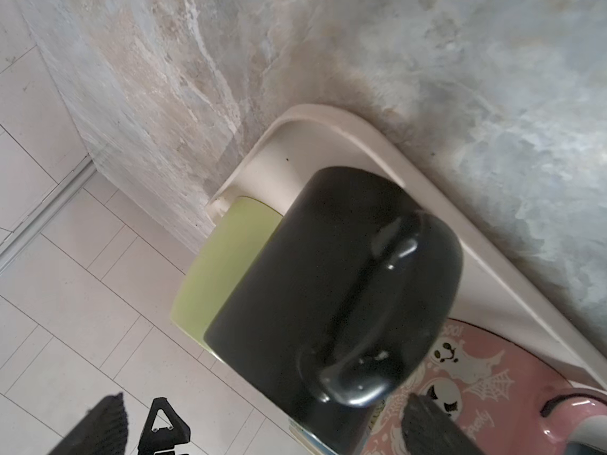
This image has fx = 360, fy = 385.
In the end effector frame, the vertical misalignment between the approach axis and the handle at (x=386, y=325) is 3 millimeters up.
Measured at the fingertips, my distance to the black mug is 50 millimeters.
The axial distance from the jaws to the handle at (x=386, y=325) is 26 millimeters.
For alignment with the handle at (x=386, y=325), the direction of travel is right.
